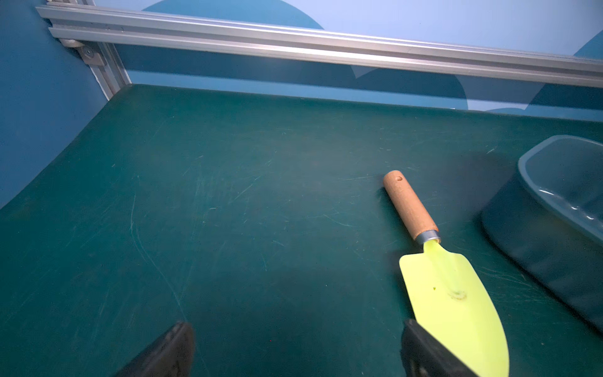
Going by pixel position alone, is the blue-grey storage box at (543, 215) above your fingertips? yes
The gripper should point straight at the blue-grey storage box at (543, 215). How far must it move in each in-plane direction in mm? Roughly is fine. right 196 mm, up 4 mm
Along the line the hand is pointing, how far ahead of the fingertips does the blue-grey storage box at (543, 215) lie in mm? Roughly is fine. approximately 82 mm
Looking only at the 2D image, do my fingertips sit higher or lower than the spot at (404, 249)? lower
